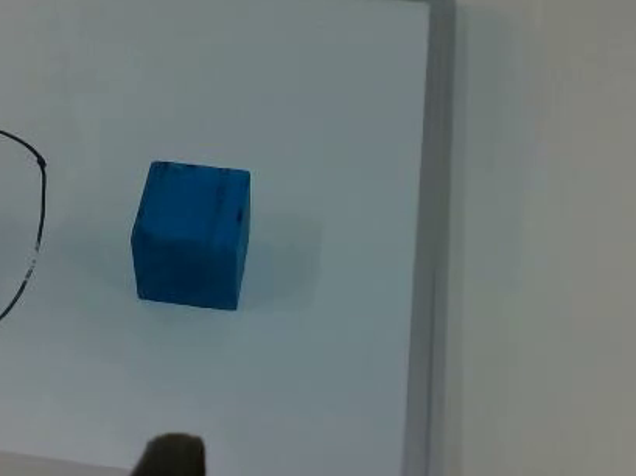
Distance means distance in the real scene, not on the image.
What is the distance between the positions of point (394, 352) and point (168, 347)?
0.108 meters

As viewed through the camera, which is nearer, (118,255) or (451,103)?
(118,255)

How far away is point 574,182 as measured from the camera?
21.47 inches

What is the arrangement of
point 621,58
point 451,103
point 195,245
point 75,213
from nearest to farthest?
point 195,245 → point 75,213 → point 451,103 → point 621,58

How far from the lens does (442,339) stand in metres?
0.466

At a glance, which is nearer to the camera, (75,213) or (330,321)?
(330,321)

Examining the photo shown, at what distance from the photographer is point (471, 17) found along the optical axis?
0.641 m

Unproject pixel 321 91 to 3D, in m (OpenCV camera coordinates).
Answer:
(0.002, -0.089, 0.577)

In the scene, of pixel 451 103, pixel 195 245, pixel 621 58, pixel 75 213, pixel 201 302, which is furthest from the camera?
pixel 621 58

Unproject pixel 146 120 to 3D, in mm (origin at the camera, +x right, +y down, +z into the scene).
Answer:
(-100, -69, 552)

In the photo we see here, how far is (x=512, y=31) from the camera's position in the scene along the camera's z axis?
0.633 m

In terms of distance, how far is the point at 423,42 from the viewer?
0.612 metres

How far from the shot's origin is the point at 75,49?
59.0cm

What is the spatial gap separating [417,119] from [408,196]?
6.3 cm

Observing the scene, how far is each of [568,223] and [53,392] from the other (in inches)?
11.22

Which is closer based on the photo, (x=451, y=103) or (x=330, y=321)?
(x=330, y=321)

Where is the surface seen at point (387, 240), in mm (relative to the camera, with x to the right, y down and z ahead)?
(37, 1, 503)

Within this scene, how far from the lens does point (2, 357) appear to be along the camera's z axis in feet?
1.451

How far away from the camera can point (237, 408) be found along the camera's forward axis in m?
0.433

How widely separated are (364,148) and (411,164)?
0.093ft

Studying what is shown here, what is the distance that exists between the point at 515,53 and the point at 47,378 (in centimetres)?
36.0

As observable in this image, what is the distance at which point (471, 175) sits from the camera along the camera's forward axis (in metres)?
0.545
